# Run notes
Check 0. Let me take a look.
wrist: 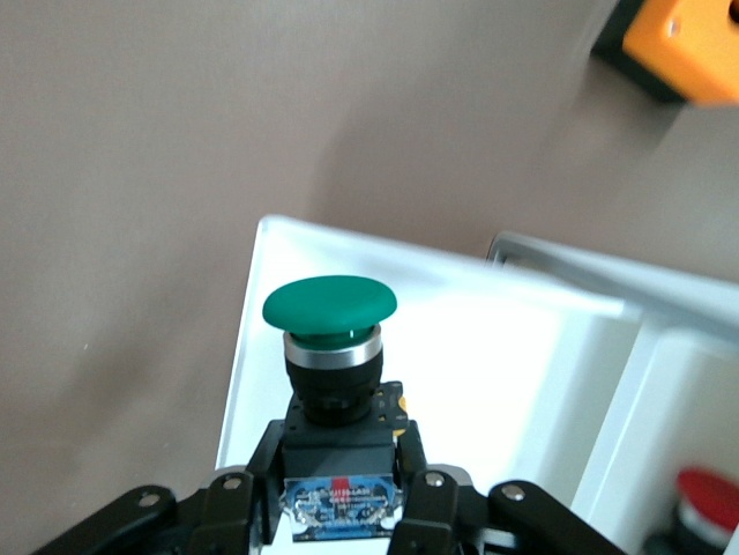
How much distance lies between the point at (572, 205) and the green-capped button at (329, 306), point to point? Around 10.9 inches
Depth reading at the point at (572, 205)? Around 13.3 inches
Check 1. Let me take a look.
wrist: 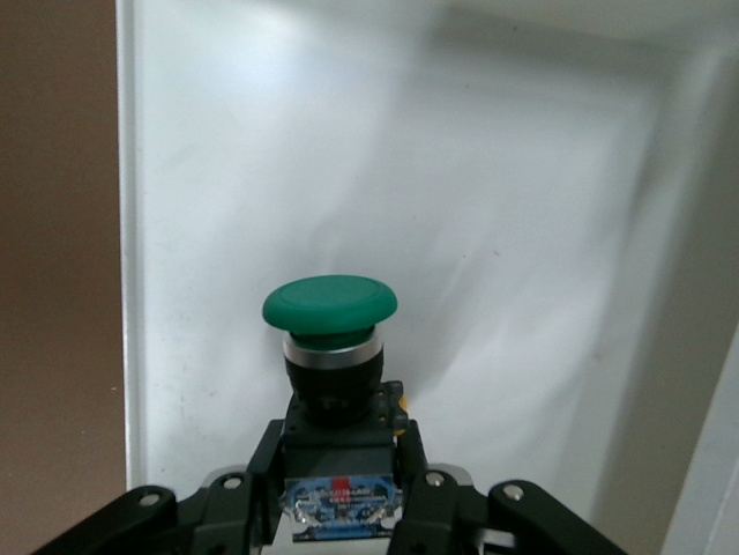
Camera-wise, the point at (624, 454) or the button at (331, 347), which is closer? The button at (331, 347)
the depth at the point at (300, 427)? Around 5.1 inches
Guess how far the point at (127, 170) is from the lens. Around 7.9 inches
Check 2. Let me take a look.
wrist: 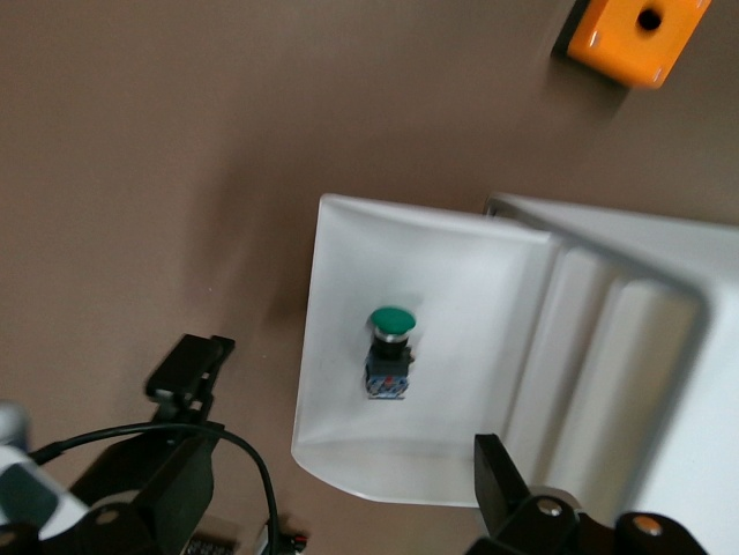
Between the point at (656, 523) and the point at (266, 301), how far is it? Around 16.7 inches
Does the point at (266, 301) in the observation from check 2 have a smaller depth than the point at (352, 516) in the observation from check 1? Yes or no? No
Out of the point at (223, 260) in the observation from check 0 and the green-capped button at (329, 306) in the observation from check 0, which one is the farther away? The point at (223, 260) in the observation from check 0
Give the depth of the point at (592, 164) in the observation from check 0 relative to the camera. Around 13.0 inches
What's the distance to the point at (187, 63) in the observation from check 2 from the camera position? Around 15.3 inches
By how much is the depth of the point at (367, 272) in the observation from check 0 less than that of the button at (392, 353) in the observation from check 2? 4.9 inches
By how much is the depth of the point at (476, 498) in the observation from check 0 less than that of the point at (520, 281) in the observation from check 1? 4.5 inches
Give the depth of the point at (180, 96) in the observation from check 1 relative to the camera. Around 7.7 inches
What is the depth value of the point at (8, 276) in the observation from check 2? Around 17.6 inches
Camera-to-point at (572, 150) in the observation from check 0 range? Around 12.8 inches
